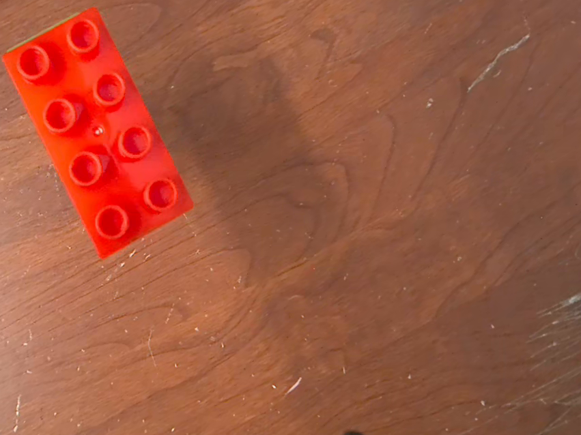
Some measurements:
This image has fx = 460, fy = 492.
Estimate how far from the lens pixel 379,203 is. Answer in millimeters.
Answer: 304 mm.
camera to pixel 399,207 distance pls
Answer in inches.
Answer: 12.2 in.
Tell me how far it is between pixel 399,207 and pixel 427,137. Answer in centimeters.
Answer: 4.3 cm.
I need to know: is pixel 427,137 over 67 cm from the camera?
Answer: Nope.
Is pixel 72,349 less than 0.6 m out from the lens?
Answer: Yep.
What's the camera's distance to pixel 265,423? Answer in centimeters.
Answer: 28.1 cm.
